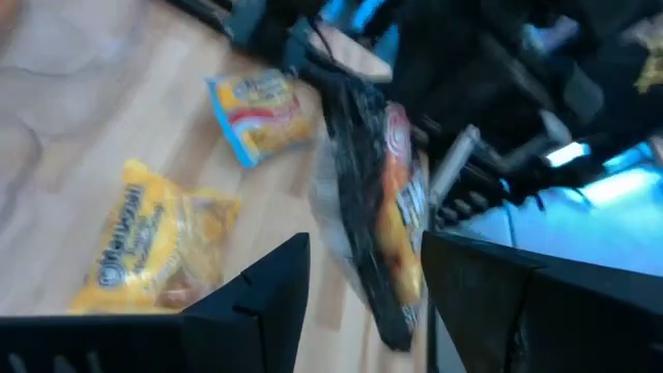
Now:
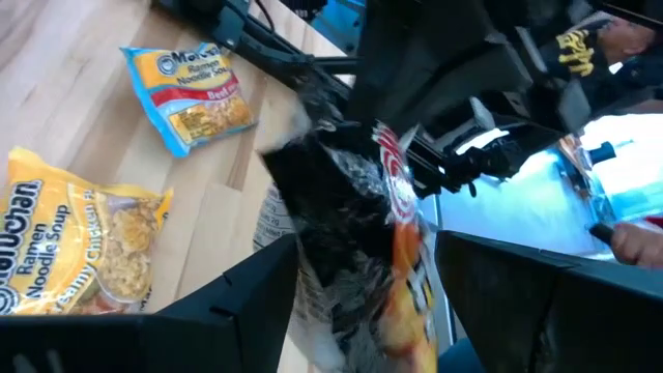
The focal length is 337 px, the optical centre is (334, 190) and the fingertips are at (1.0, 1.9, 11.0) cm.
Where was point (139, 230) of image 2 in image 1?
[214, 226]
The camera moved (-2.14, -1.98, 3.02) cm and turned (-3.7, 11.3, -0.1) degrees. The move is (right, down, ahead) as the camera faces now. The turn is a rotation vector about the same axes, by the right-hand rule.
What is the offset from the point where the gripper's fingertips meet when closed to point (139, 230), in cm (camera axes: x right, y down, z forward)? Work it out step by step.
Same point in image 1: (214, 226)
Lens distortion: small
Corrected for the turn = (214, 226) rotated by (3.7, -11.3, 0.1) degrees = (133, 206)
Disparity in y = 206 - 230 = -24 px
Pixels from centre = 206 - 190 = 16 px
Depth = (focal length * move down - pixels from centre * move ahead) / disparity = (337 * (-1.98) - 16 * 3.02) / (-24) = (-667.26 - 48.32) / (-24) = -715.58 / (-24) = 29.8 cm
Right of the camera ~ -17.5 cm
Down from the camera ~ 3.6 cm
From the fingertips = (right, down, depth) - fingertips = (-17.5, 3.6, 29.8) - (1.0, 1.9, 11.0) = (-18.5, 1.7, 18.8) cm
Between the fingers? no
